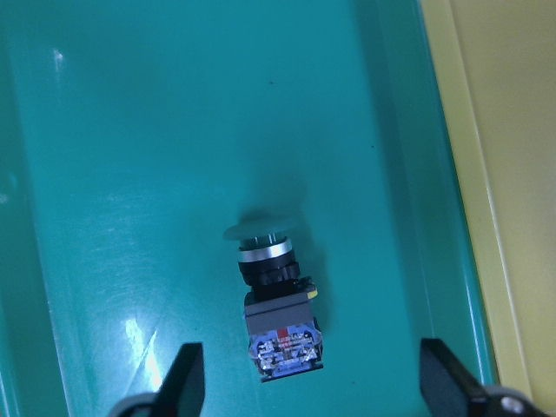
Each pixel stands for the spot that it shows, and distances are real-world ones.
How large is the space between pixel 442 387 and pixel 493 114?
0.529ft

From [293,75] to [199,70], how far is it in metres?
0.053

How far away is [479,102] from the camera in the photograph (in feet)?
0.751

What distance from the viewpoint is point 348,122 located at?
0.229m

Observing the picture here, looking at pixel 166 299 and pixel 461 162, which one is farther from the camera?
pixel 166 299

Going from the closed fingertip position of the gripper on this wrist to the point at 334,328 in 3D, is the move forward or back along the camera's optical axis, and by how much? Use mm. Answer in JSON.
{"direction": "forward", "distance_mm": 69}

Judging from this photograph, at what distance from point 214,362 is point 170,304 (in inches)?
1.61

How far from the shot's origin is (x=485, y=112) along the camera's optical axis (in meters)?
0.229

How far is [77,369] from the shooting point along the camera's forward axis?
0.226 metres

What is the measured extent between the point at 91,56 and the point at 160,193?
86mm

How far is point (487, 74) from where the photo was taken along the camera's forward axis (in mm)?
229

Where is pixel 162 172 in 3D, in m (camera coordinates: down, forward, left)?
(-0.020, 0.227, 0.066)

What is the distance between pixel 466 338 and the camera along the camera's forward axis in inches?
8.21

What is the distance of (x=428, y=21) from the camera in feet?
0.655

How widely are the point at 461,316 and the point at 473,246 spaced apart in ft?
0.125

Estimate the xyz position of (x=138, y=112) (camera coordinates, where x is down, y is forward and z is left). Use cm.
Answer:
(-5.4, 22.7, 7.9)

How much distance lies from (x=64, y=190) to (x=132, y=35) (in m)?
0.095

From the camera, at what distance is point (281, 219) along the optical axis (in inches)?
8.97

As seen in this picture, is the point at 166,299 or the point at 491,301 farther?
the point at 166,299

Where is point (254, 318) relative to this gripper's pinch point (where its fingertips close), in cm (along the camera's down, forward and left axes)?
(-0.4, 3.9, 2.4)

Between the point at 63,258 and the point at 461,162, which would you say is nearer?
the point at 461,162

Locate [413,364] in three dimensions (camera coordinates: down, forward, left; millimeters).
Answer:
(89, 229, -76)

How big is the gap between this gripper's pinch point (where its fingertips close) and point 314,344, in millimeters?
42

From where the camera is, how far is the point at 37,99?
226 mm

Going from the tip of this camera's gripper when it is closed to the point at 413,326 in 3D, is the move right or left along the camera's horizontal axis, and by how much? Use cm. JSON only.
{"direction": "right", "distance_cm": 6.4}
